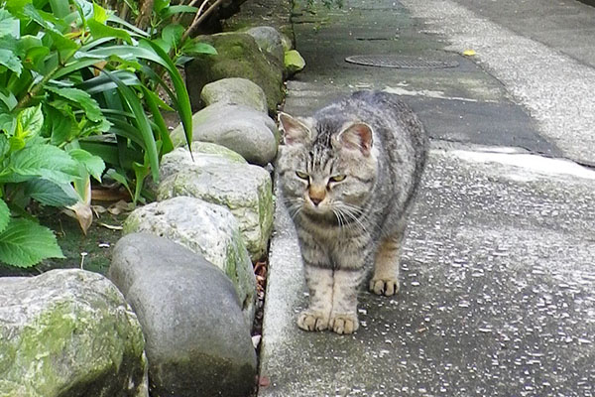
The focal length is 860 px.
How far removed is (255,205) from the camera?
3.92 meters

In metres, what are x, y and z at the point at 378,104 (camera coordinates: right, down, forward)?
(0.38, -0.43, 4.00)

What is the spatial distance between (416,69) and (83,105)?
538 centimetres

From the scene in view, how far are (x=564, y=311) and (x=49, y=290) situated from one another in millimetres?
2208

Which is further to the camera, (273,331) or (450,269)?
(450,269)

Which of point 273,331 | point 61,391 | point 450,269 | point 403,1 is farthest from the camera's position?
point 403,1

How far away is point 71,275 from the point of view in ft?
8.06

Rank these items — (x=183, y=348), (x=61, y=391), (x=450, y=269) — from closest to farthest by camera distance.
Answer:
(x=61, y=391) < (x=183, y=348) < (x=450, y=269)

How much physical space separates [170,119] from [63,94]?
8.05 ft

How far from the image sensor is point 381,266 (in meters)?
3.82

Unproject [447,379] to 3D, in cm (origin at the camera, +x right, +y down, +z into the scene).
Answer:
(53, 64, 304)

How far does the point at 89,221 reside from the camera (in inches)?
151

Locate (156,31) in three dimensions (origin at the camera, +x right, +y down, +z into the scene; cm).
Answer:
(-97, -115, 594)

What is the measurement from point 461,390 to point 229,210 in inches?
53.1

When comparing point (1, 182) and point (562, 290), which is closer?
point (1, 182)

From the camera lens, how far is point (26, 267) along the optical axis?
10.2ft

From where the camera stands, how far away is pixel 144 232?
11.0 ft

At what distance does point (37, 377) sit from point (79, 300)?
0.81 feet

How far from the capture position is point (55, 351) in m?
2.27

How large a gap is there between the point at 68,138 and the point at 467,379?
188 cm

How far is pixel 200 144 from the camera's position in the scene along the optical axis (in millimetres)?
4555

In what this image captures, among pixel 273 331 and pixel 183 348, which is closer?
pixel 183 348

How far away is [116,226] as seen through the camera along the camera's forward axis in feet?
13.3
